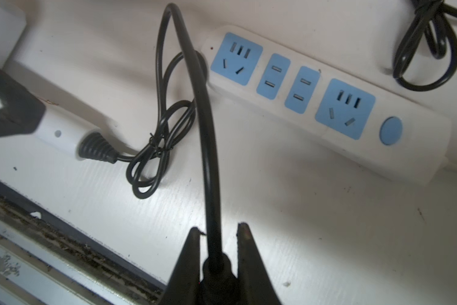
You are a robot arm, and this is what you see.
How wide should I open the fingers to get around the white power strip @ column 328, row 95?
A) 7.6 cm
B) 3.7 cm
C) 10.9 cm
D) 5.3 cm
D) 5.3 cm

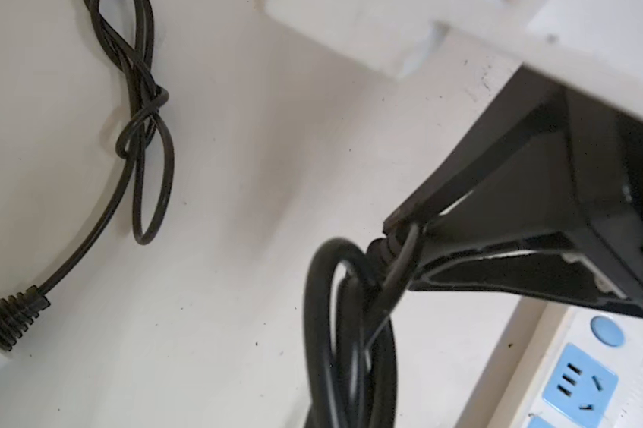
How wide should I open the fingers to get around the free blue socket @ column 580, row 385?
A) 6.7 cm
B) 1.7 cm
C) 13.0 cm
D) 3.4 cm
D) 3.4 cm

